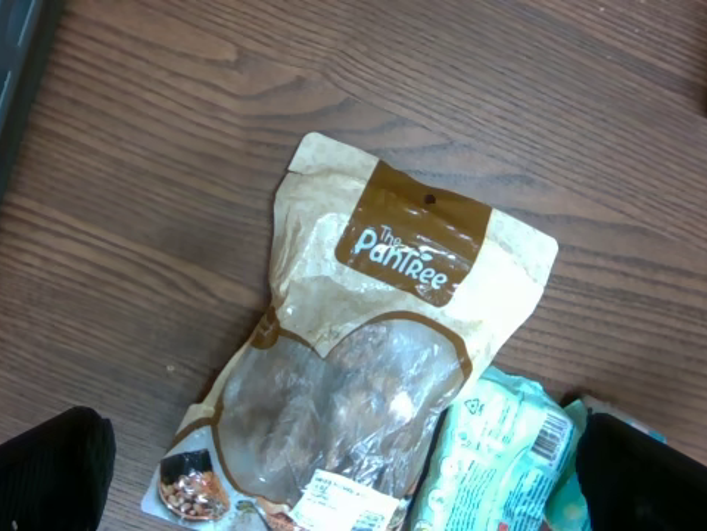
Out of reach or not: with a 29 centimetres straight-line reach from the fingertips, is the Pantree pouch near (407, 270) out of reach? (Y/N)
N

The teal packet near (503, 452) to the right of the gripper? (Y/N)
Y

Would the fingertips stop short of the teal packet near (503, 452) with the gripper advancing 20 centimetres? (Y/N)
N

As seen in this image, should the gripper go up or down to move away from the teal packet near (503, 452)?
up

